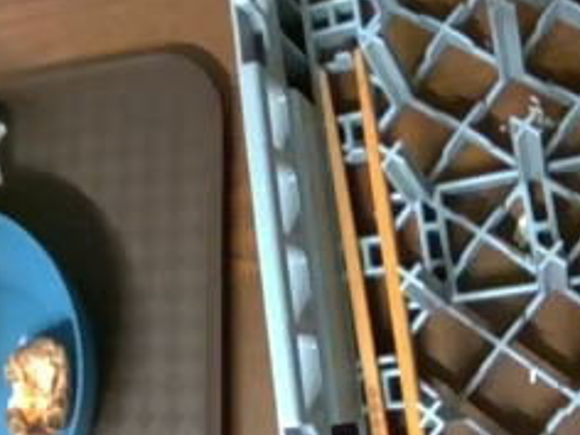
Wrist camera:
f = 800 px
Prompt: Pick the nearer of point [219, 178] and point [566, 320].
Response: point [566, 320]

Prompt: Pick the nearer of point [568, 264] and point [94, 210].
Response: point [568, 264]

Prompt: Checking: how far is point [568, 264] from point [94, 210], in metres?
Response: roughly 0.267m

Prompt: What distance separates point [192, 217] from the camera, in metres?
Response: roughly 0.459m

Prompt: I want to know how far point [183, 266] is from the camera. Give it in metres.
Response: roughly 0.454m

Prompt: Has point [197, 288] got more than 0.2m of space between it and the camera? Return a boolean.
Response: true

